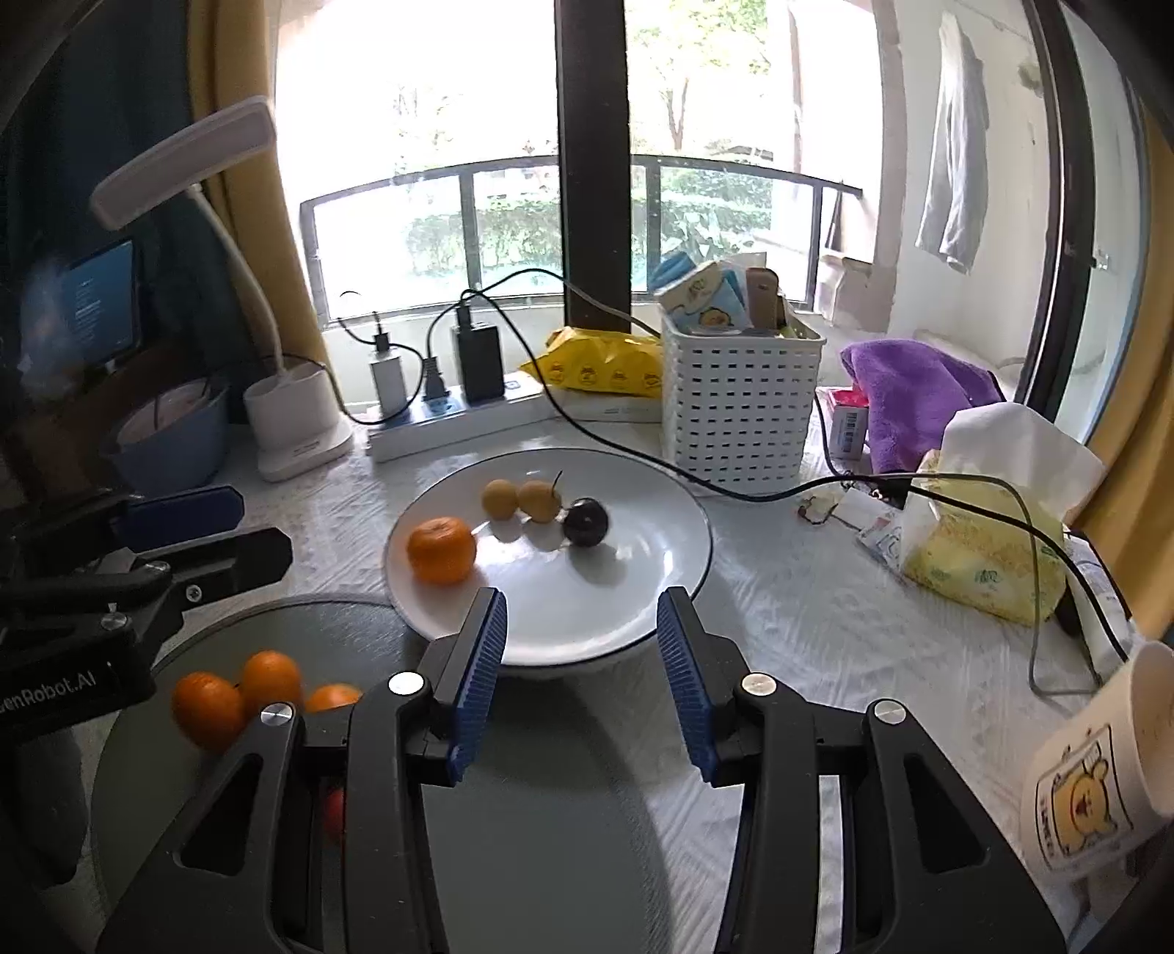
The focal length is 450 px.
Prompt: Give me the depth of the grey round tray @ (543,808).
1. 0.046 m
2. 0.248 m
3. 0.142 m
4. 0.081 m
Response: 3

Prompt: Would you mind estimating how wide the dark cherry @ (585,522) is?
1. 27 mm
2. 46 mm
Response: 1

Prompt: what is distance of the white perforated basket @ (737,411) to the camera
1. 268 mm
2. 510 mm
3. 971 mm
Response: 1

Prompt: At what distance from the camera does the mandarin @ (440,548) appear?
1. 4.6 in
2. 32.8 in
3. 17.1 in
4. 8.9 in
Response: 4

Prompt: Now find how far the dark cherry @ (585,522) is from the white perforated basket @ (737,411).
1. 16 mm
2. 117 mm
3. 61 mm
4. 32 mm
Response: 2

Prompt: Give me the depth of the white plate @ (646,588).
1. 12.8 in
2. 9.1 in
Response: 2

